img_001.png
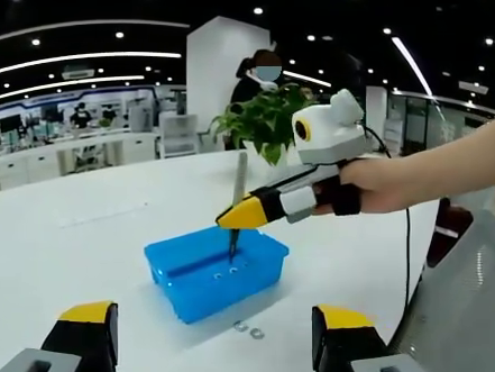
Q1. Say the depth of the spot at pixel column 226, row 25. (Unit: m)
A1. 2.9 m

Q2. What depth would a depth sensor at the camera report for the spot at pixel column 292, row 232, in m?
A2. 0.5 m

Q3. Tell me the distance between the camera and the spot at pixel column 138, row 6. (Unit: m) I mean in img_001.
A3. 2.4 m

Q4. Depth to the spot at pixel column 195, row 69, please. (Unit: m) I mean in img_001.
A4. 3.5 m

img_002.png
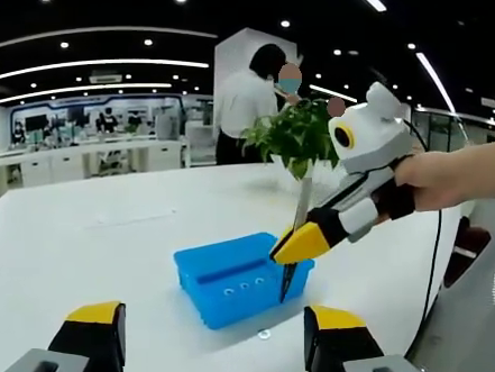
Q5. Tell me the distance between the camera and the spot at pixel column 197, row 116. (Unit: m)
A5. 5.0 m

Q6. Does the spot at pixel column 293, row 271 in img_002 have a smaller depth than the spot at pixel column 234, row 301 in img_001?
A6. Yes

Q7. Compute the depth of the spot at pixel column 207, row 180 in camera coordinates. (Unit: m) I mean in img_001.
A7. 0.8 m

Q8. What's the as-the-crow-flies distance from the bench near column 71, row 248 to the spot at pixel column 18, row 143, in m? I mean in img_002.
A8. 5.7 m

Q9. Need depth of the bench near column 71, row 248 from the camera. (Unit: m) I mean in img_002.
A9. 0.4 m

